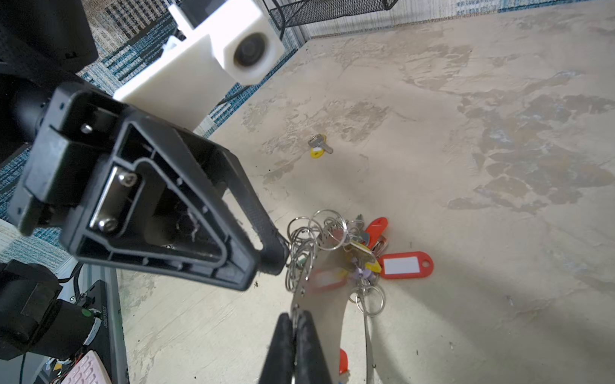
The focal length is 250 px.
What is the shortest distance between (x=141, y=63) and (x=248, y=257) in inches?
25.75

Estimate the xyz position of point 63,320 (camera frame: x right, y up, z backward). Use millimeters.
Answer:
(-333, -163, -332)

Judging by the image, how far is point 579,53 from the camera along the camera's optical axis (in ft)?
0.977

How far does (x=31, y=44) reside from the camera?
4.74 inches

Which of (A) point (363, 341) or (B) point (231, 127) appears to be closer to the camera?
(A) point (363, 341)

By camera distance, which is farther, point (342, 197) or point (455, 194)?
point (342, 197)

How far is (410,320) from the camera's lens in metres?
0.215

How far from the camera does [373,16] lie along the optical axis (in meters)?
0.577

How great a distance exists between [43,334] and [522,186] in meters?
0.565

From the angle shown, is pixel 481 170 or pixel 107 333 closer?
pixel 481 170

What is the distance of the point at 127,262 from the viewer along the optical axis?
10.2cm

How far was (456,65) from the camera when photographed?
1.236 ft

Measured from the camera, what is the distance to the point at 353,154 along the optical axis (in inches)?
14.24

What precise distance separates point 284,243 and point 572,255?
215 mm

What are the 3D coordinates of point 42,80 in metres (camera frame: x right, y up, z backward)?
(-0.145, 0.057, -0.129)

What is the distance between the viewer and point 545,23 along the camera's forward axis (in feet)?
1.144

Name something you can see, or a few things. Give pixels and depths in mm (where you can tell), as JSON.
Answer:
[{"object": "keys", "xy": [317, 148], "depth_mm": 400}, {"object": "keyring", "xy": [303, 254]}]

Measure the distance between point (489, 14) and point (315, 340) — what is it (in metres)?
0.541
